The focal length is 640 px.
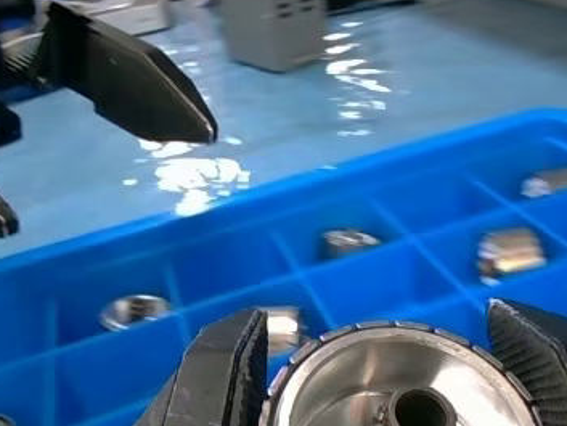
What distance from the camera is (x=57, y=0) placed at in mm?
198

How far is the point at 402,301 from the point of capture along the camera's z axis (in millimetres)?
284

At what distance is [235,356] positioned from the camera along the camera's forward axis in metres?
0.082

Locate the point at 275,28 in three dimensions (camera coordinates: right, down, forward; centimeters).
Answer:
(-0.9, -19.8, 69.9)

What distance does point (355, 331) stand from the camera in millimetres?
89

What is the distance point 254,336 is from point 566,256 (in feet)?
0.710

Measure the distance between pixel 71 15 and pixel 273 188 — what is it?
0.139 metres

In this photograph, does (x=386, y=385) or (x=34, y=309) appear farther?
(x=34, y=309)

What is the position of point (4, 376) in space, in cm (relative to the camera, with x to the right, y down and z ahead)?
(-10.9, 6.4, 24.4)

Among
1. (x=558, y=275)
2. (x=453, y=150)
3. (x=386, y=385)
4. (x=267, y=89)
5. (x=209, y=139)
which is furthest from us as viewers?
(x=267, y=89)

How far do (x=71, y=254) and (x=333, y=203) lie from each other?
12.7 centimetres

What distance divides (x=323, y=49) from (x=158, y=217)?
1.585ft

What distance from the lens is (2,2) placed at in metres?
0.189

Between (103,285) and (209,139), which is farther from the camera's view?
(103,285)

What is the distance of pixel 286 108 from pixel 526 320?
526mm

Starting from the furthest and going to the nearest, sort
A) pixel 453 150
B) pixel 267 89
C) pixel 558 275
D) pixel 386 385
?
pixel 267 89 → pixel 453 150 → pixel 558 275 → pixel 386 385

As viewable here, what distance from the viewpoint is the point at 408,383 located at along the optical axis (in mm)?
87

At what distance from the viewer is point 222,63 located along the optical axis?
0.788 meters

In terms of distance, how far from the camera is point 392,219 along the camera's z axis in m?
0.310

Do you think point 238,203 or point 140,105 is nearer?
point 140,105

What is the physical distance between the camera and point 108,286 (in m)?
0.296

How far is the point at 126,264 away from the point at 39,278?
0.038 metres

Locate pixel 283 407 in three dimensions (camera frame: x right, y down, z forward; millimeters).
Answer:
(0, 25, 79)
